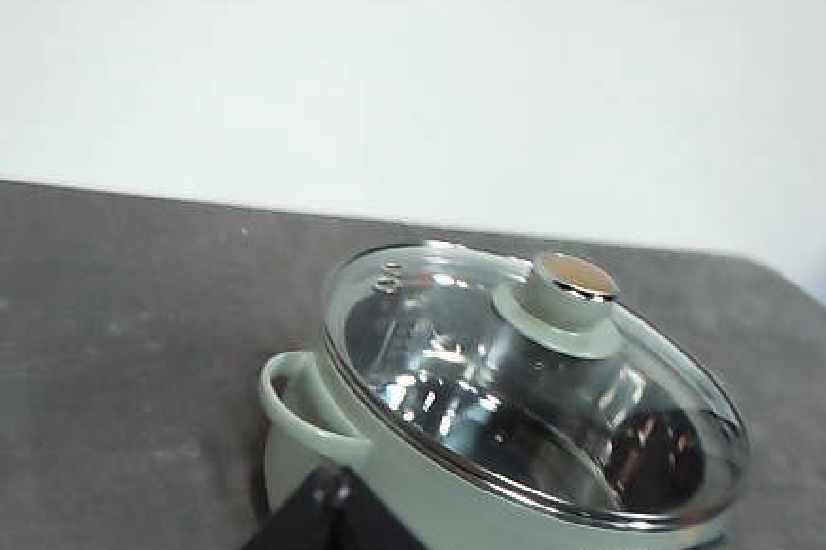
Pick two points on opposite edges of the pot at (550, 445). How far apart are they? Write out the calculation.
Actual size ≈ 21.0 cm
Opposite edges: (323, 329), (722, 531)
Size in the image = √((722 − 323)² + (531 − 329)²) = 447 px
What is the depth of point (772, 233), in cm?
115.4
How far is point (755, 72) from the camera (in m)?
0.981
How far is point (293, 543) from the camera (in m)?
0.102
